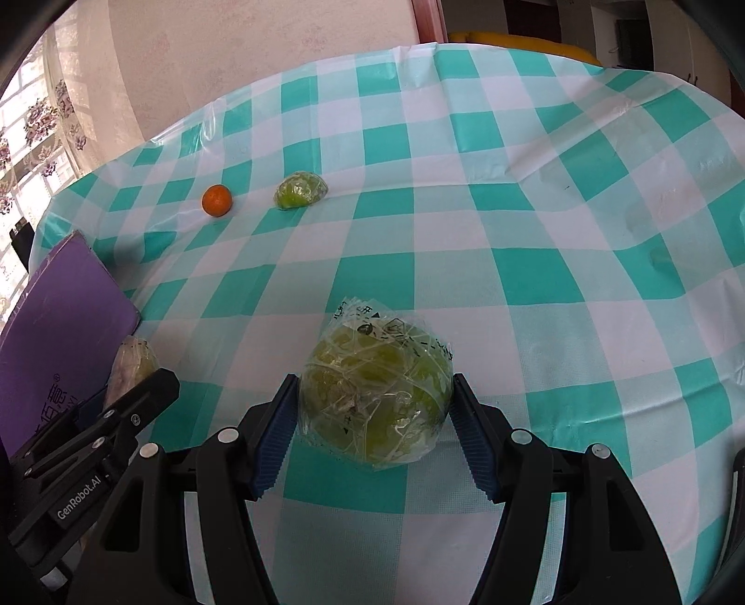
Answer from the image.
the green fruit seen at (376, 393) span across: 2.1 in.
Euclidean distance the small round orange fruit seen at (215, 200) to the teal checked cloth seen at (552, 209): 15.5 in.
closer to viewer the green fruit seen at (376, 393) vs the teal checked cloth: The green fruit.
